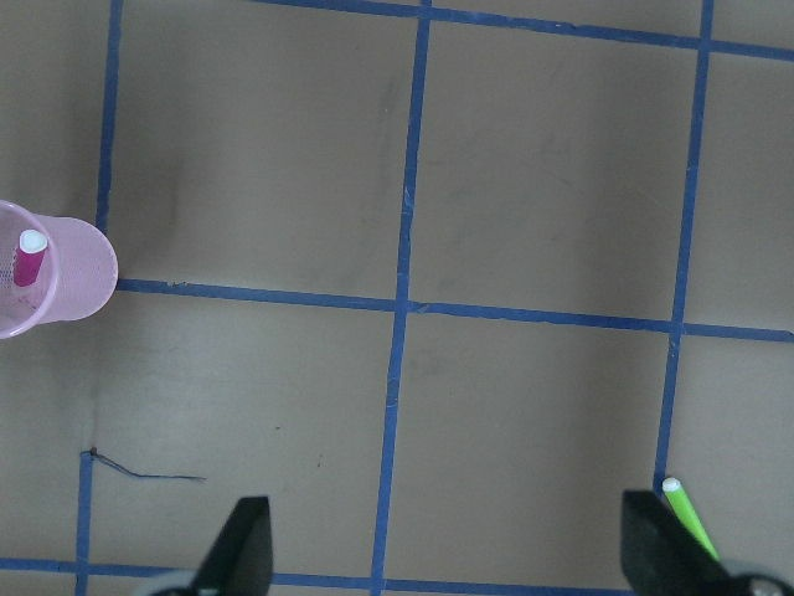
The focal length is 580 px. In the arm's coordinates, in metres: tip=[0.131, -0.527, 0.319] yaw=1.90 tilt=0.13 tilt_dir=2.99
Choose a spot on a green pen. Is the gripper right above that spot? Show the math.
Green pen: pixel (676, 496)
Spot straight below the gripper: (392, 369)
Offset right in the picture ≈ 0.242 m
Offset up in the picture ≈ -0.114 m
Picture right, in the arm's axes = (cos(yaw), sin(yaw)) = (cos(1.90), sin(1.90)) = (-0.323, 0.946)
Picture up, in the arm's axes = (-sin(yaw), cos(yaw)) = (-0.946, -0.323)
Move = offset right · picture right + offset up · picture up = 0.242 · (-0.323, 0.946) + (-0.114) · (-0.946, -0.323) = (0.030, 0.266) m
Target = tip + move = (0.131, -0.527) + (0.030, 0.266) = (0.161, -0.261) m
Distance to move = √(0.030² + 0.266²) = 0.268 m
Lined up (within 0.02 m)? 0.268 ≥ 0.02, so no
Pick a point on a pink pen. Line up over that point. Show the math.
Pink pen: pixel (31, 247)
Spot straight below the gripper: (392, 369)
Offset right in the picture ≈ -0.226 m
Offset up in the picture ≈ 0.094 m
Picture right, in the arm's axes = (cos(yaw), sin(yaw)) = (cos(1.90), sin(1.90)) = (-0.323, 0.946)
Picture up, in the arm's axes = (-sin(yaw), cos(yaw)) = (-0.946, -0.323)
Move = offset right · picture right + offset up · picture up = -0.226 · (-0.323, 0.946) + 0.094 · (-0.946, -0.323) = (-0.016, -0.244) m
Target = tip + move = (0.131, -0.527) + (-0.016, -0.244) = (0.115, -0.771) m
Distance to move = √((-0.016)² + (-0.244)²) = 0.245 m
Lined up before the move (within 0.02 m)? 0.245 ≥ 0.02, so no
